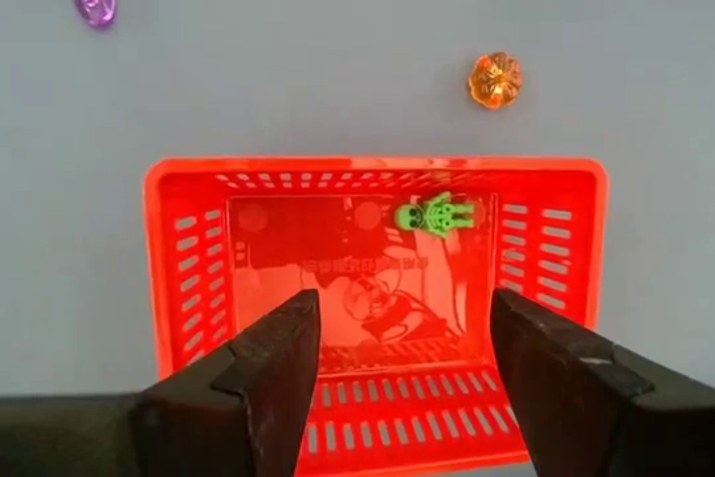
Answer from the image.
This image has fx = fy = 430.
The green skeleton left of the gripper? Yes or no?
no
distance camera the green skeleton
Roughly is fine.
approximately 188 millimetres
